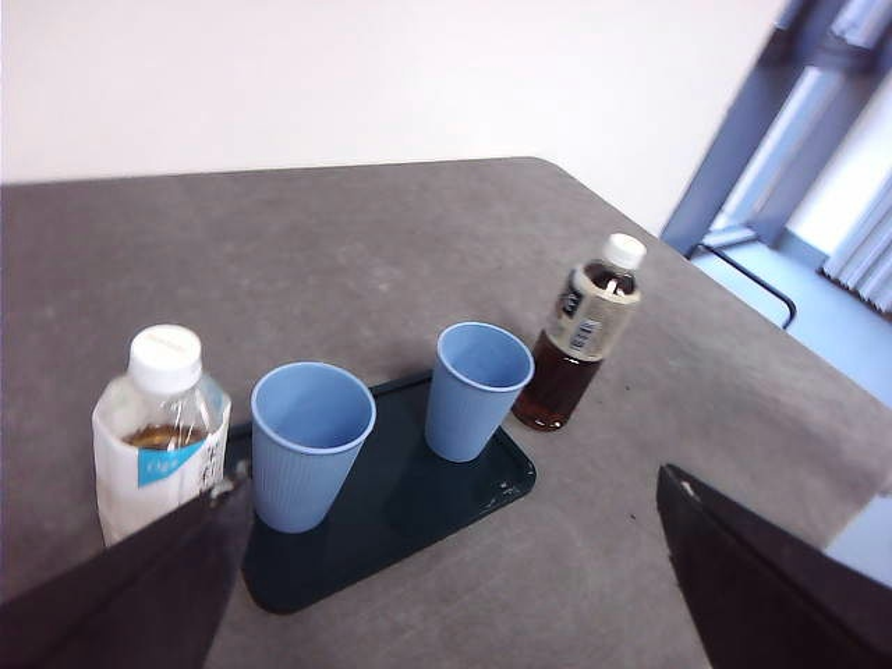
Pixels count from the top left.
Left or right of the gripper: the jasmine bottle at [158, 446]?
left

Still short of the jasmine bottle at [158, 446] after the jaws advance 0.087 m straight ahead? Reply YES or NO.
YES

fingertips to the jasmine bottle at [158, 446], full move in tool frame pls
left 0.146 m / down 0.088 m / forward 0.165 m

